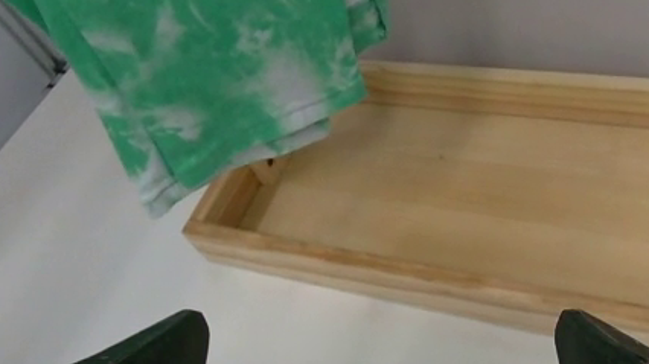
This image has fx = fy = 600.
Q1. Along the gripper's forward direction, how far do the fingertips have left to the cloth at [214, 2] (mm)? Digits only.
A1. 248

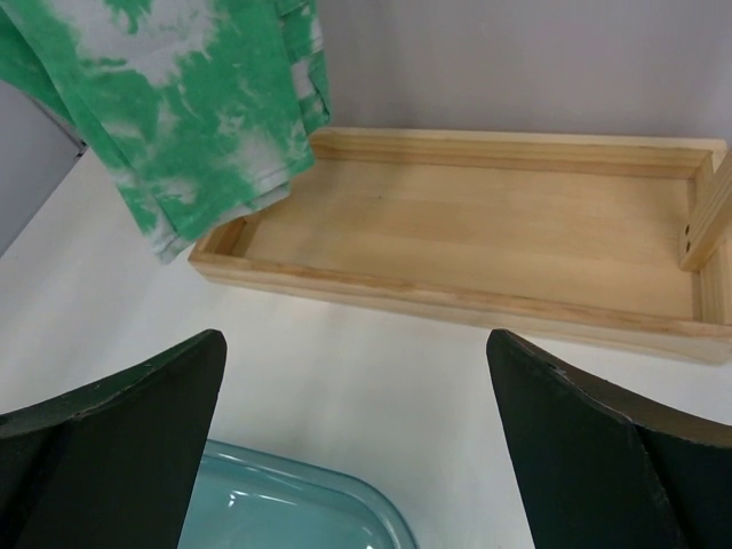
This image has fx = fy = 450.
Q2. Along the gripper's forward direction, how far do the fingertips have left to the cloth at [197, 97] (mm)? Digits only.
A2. 248

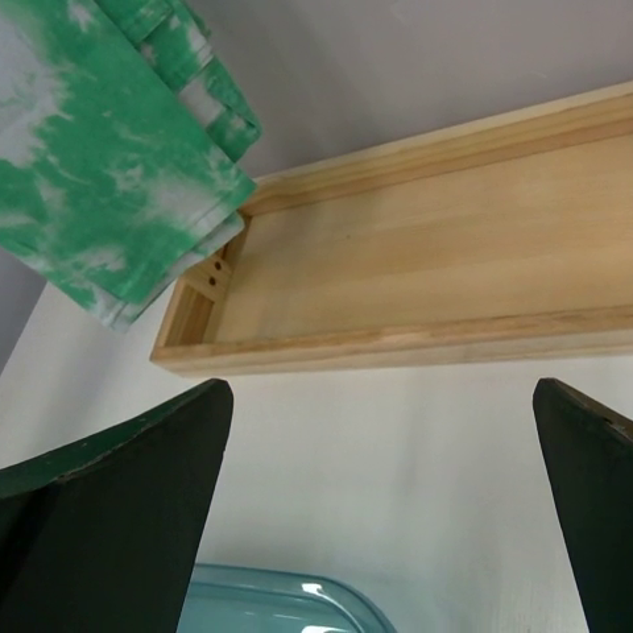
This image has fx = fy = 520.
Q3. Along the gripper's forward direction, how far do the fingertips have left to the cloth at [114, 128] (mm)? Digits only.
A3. 247

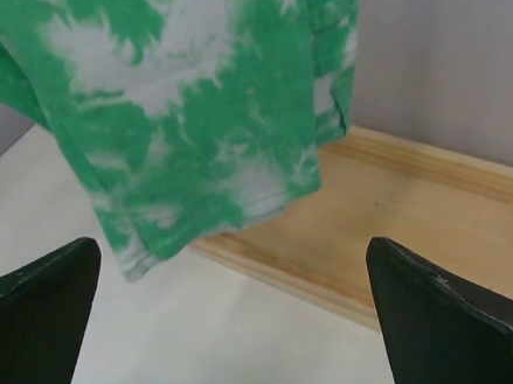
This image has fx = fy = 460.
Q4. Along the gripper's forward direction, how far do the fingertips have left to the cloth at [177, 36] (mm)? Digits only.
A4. 147

